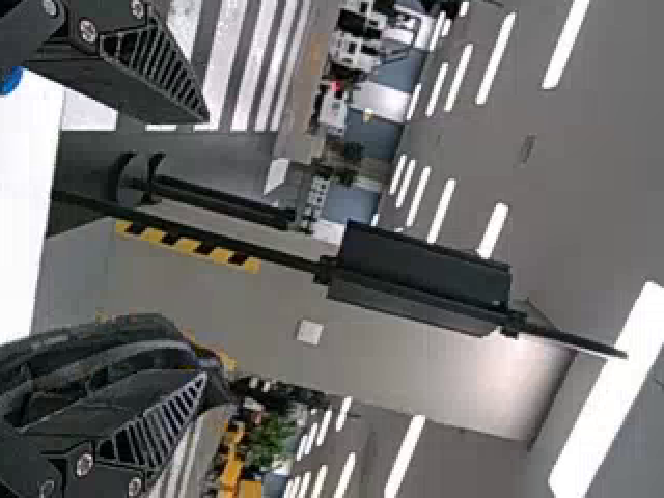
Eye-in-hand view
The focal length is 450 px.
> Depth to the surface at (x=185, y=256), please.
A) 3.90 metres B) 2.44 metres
B) 2.44 metres
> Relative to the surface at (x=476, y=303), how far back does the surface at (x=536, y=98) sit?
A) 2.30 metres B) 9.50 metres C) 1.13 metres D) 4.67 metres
A) 2.30 metres
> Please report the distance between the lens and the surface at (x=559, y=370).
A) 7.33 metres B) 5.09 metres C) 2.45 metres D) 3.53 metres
C) 2.45 metres
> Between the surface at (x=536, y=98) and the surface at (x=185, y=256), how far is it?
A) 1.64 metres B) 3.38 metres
B) 3.38 metres
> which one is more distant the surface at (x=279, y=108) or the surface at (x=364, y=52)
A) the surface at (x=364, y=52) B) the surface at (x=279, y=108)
A) the surface at (x=364, y=52)
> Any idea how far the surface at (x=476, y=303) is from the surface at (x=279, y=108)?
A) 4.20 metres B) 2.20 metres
A) 4.20 metres
